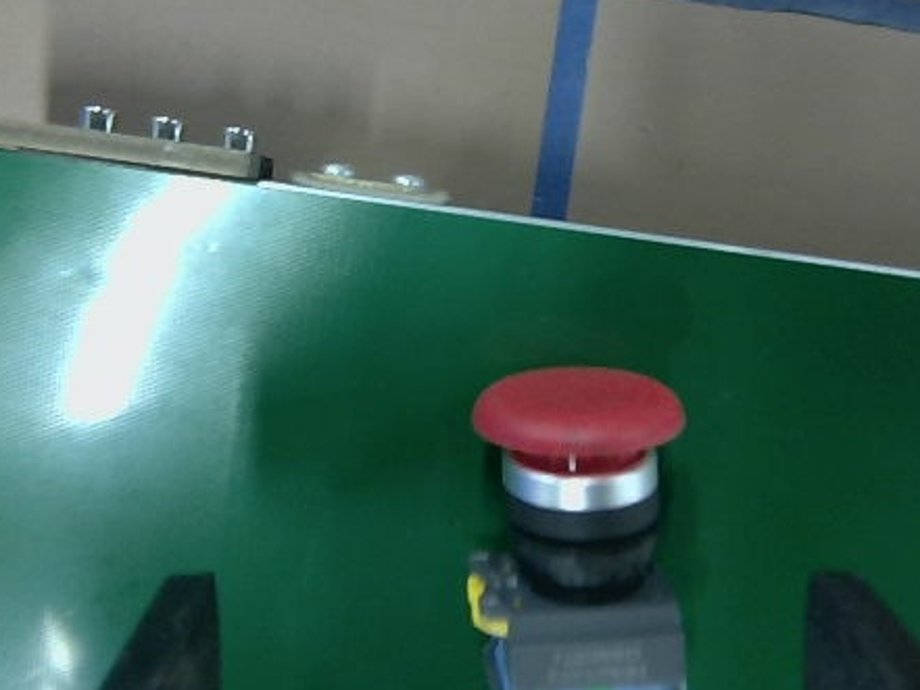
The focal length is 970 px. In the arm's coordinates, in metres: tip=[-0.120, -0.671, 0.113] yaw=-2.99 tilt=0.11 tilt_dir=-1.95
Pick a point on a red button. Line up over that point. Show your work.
Red button: at (558, 413)
Spot straight below the gripper: (496, 517)
Offset right in the image ~ 0.012 m
Offset up in the image ~ 0.023 m
Image right, in the arm's axes = (cos(yaw), sin(yaw)) = (cos(-2.99), sin(-2.99)) = (-0.989, -0.151)
Image up, in the arm's axes = (-sin(yaw), cos(yaw)) = (0.151, -0.989)
Move = offset right * image right + offset up * image up = 0.012 * (-0.989, -0.151) + 0.023 * (0.151, -0.989) = (-0.008, -0.025) m
Goal = tip + move = (-0.120, -0.671) + (-0.008, -0.025) = (-0.128, -0.696) m
Length of the move = sqrt((-0.008)**2 + (-0.025)**2) = 0.026 m
Lined up to begin with (within 0.02 m)? 0.026 >= 0.02, so no
